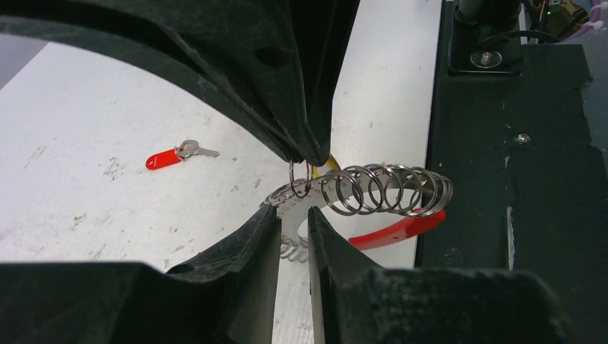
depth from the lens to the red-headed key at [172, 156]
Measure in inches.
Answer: ~14.1 inches
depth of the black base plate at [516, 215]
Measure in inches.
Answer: ~9.7 inches
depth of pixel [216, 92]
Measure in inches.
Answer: ~3.6 inches
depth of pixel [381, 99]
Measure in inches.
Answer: ~13.4 inches
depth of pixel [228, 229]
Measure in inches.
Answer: ~11.6 inches
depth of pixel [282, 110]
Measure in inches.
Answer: ~3.7 inches
